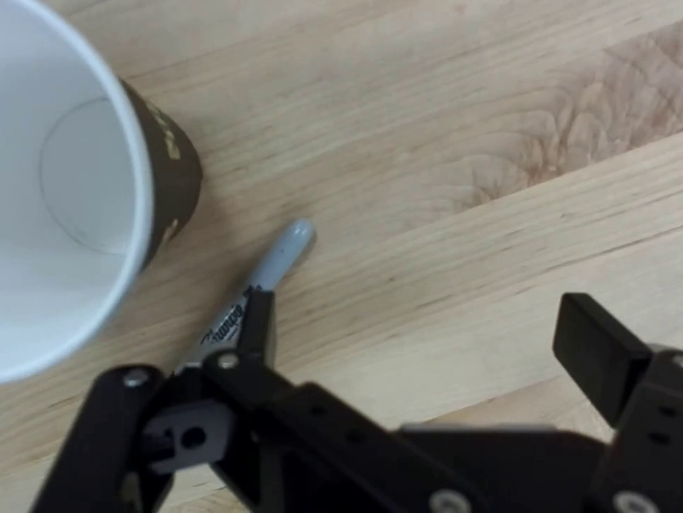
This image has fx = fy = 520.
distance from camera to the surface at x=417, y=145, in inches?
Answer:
8.5 inches
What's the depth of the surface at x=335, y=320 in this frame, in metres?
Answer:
0.227 metres
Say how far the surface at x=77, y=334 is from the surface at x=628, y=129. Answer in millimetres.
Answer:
216 millimetres
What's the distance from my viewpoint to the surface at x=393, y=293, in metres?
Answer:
0.226 metres
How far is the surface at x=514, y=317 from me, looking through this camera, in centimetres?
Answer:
23.1 centimetres
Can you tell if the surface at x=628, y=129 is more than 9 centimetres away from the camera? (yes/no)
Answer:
Yes
